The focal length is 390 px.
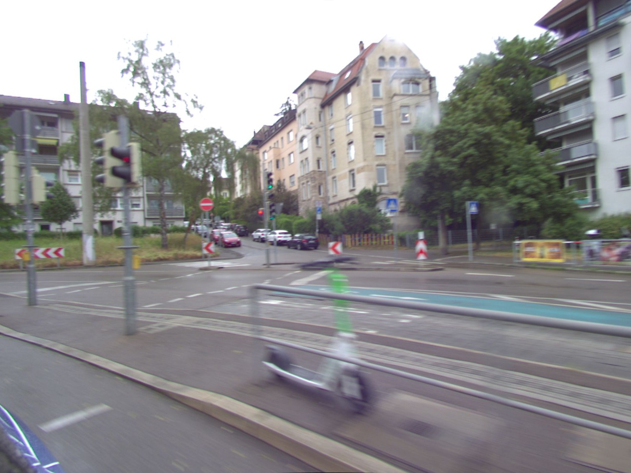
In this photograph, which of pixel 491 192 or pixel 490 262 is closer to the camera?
pixel 490 262

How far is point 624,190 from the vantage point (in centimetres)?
2585

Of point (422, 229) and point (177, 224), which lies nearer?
point (422, 229)

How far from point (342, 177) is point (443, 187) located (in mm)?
24862

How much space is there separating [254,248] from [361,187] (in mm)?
13279

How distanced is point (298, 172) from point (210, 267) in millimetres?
34061

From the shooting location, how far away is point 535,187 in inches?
797

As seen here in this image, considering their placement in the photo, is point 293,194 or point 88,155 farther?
point 293,194

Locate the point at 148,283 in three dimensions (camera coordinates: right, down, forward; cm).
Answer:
(-588, 162, 1411)

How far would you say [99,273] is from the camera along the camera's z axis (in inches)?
734

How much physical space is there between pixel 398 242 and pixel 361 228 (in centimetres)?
431

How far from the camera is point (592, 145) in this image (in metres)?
27.0

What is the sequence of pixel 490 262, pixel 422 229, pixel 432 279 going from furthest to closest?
pixel 422 229 > pixel 490 262 > pixel 432 279

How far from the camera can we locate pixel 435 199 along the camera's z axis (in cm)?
2283

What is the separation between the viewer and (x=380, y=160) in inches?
1699

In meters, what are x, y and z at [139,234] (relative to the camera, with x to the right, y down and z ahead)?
(-17.93, -0.24, 41.03)

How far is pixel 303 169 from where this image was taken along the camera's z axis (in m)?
52.4

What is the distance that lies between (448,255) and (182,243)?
71.4 feet

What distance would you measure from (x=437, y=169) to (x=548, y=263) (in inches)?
340

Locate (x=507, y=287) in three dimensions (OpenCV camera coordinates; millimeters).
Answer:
(5363, 1383, 10796)

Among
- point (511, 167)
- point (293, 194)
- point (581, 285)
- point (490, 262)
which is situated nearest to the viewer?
point (581, 285)

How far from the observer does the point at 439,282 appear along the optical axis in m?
12.2

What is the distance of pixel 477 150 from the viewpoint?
2194 cm
